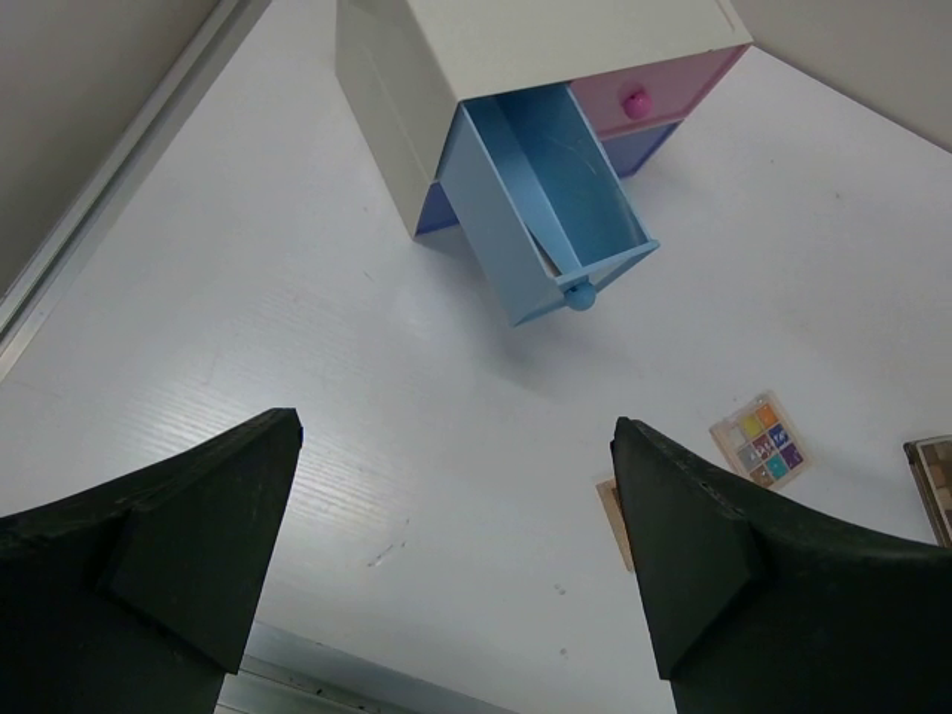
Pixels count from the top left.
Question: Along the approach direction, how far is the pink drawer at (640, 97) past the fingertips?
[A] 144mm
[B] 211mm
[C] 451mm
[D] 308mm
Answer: D

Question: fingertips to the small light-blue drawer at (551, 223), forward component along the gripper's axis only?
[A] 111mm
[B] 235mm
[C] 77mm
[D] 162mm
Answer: B

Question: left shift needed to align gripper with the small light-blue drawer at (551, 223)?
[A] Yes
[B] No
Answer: B

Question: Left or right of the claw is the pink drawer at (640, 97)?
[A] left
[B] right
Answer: B

